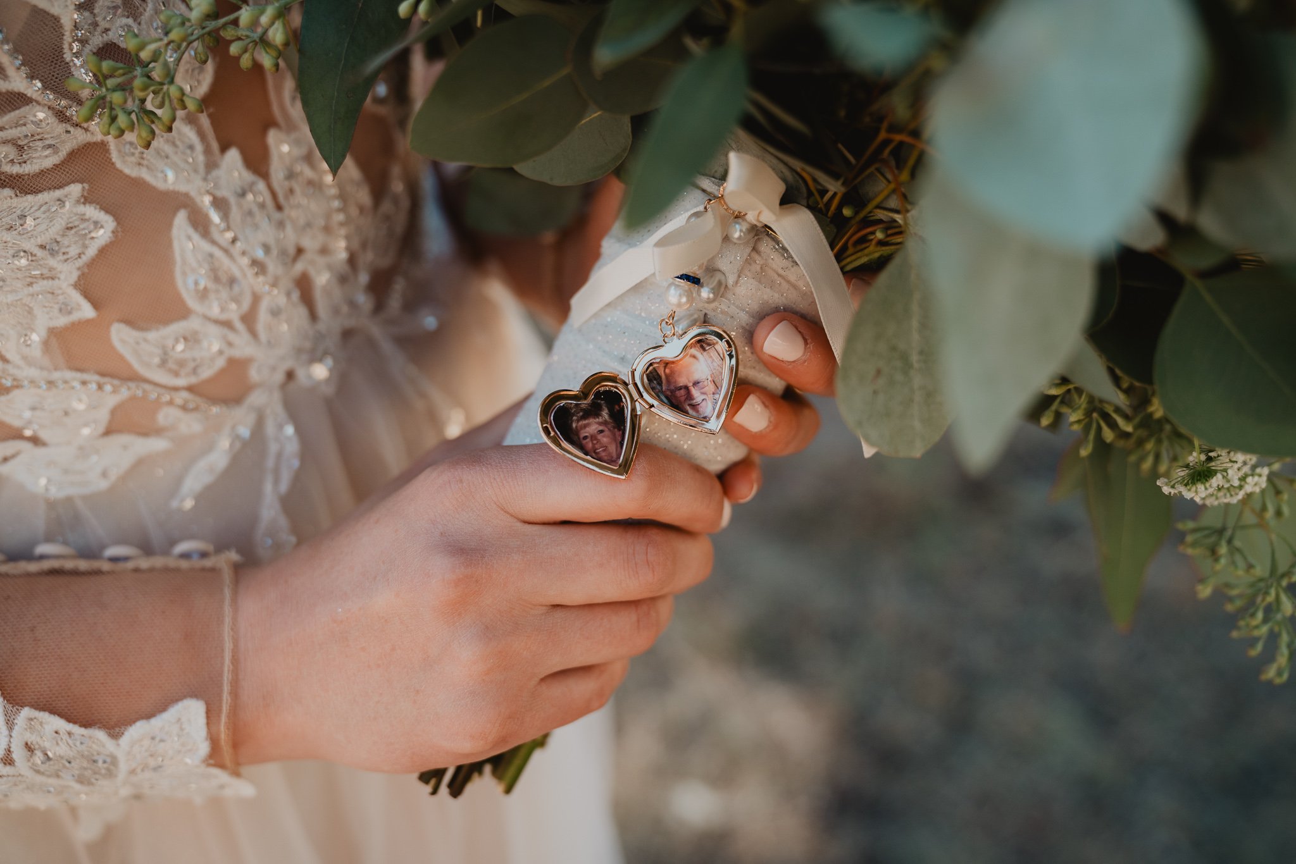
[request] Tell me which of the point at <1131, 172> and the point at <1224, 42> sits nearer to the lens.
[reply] The point at <1131, 172>.
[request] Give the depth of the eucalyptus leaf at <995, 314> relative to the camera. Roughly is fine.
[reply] 17cm.
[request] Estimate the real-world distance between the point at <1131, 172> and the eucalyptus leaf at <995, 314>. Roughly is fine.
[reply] 3cm.
